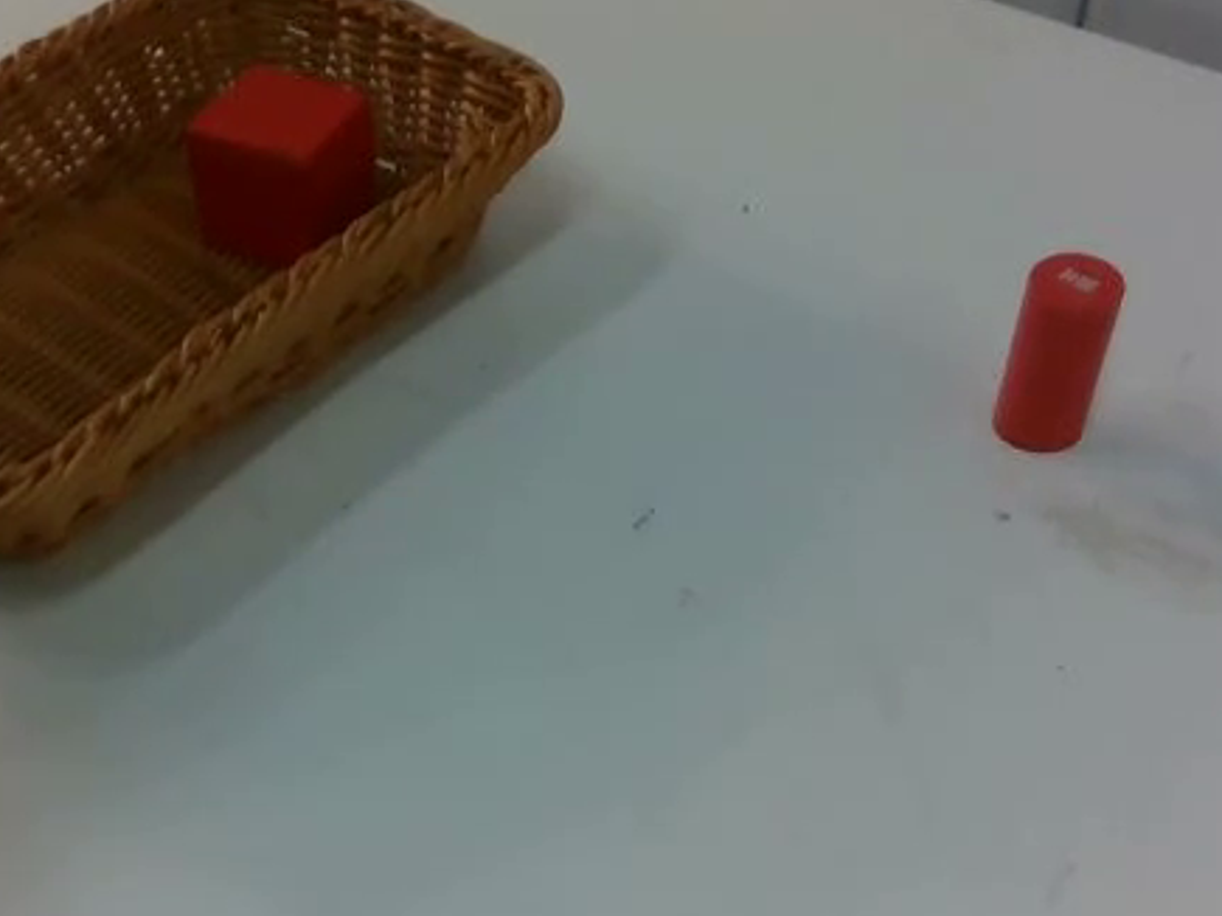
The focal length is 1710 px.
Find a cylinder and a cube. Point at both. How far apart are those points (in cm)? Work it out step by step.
Cylinder: pixel (1054, 355), depth ≈ 54.0 cm
Cube: pixel (273, 158), depth ≈ 59.9 cm
Gap across the image ≈ 26.1 cm
Depth gap = 59.9 - 54.0 = 5.9 cm
Straight-line distance = √(gap across the image² + depth gap²) = √(26.1² + 5.9²) = 26.8 cm
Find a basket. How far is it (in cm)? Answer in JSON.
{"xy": [282, 335], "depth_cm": 57.6}
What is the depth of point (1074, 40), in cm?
73.4
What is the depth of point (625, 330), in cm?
62.5
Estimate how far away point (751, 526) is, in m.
0.556
